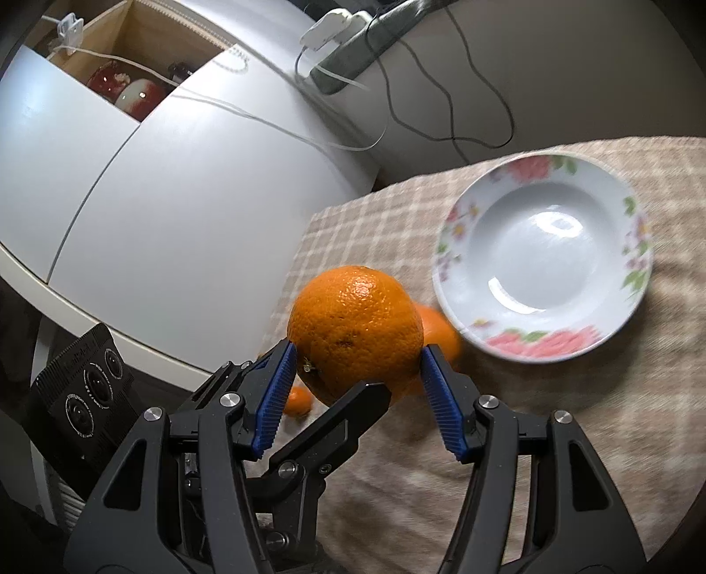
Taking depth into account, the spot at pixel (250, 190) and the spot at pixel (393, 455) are 47.4 cm apart.
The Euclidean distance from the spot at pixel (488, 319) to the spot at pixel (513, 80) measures 47.1 cm.
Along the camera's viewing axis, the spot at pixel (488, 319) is 17.4 cm out.
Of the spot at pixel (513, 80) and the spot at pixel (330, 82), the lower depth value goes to the spot at pixel (513, 80).
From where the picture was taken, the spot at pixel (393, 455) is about 18.7 cm away.
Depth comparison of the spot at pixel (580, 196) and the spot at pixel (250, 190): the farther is the spot at pixel (250, 190).
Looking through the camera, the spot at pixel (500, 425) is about 6.1 cm away.
